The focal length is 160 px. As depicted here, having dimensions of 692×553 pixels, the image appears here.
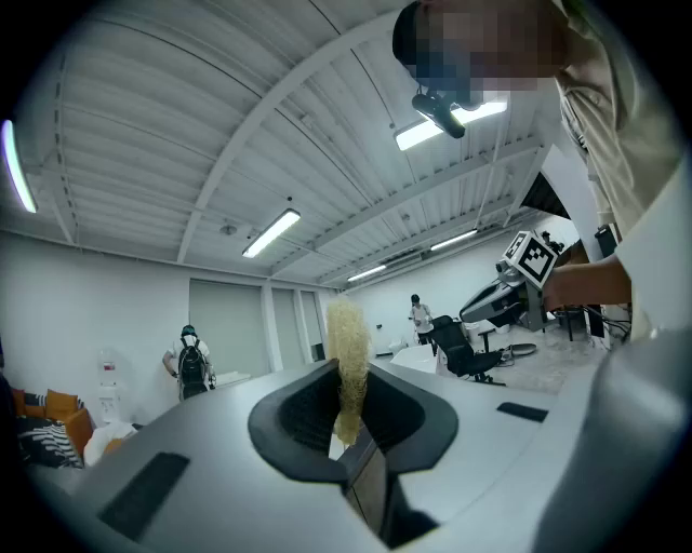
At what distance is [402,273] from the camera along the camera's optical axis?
5.034 meters

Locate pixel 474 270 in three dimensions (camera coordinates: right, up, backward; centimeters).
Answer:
(367.2, 19.5, -392.9)

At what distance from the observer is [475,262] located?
3925mm

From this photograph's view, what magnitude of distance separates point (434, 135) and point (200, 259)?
374.4 cm

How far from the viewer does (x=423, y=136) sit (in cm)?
107.2

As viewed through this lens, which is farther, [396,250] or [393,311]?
[393,311]

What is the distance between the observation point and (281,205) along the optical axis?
1.959 meters

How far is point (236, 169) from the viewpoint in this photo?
50.46 inches

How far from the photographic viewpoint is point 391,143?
141.5 cm

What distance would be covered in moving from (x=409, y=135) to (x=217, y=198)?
2.099 m

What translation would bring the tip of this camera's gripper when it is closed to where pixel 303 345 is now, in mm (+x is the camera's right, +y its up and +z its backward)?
(-1097, -1720, -3891)

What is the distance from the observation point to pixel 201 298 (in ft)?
8.000

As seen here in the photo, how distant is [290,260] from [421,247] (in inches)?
133.38

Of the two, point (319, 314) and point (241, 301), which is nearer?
point (241, 301)

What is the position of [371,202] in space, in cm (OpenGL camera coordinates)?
(39.4, 112.6, -229.7)

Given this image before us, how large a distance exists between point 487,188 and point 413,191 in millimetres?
1473

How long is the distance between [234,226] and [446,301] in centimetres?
514.7

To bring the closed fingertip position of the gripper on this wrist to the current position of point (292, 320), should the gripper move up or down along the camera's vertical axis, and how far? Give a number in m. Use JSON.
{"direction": "down", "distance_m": 1.082}

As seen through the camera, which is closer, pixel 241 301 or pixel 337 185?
pixel 337 185

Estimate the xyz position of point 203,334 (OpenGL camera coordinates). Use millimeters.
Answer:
(-2493, -1009, -2256)

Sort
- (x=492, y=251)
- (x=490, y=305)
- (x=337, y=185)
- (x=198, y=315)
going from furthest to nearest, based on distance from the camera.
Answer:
(x=492, y=251), (x=198, y=315), (x=337, y=185), (x=490, y=305)

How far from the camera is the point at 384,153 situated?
1.543 metres

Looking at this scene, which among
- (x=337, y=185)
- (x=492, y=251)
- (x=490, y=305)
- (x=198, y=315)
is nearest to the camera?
(x=490, y=305)

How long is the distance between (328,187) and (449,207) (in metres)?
2.446

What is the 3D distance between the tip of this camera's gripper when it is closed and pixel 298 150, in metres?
1.832

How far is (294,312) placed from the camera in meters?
4.267

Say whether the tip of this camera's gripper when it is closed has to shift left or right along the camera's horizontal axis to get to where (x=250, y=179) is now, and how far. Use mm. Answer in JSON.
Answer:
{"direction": "left", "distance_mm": 1030}
